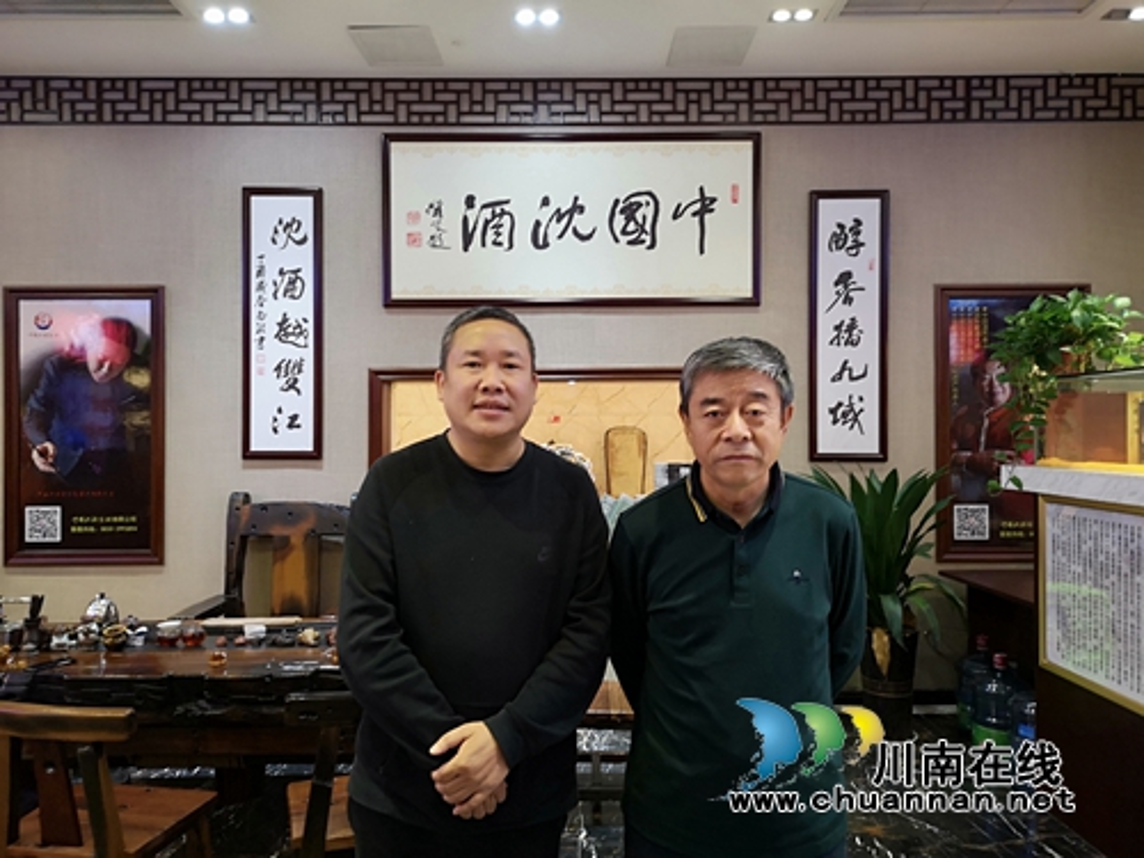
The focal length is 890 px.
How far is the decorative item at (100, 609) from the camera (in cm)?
345.0
